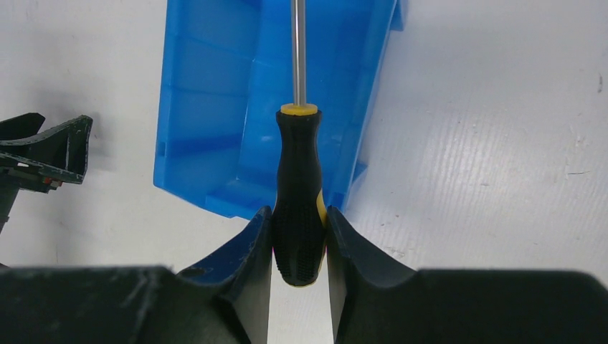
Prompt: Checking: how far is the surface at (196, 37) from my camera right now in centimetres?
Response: 23 cm.

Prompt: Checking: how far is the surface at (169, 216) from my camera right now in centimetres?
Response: 39 cm.

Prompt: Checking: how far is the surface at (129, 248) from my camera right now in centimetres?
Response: 42 cm.

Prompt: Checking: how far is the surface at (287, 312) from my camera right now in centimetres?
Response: 36 cm.

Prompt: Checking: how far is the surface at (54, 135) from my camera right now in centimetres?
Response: 33 cm.

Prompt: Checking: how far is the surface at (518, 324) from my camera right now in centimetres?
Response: 3 cm.

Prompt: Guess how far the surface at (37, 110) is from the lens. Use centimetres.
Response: 44 cm.

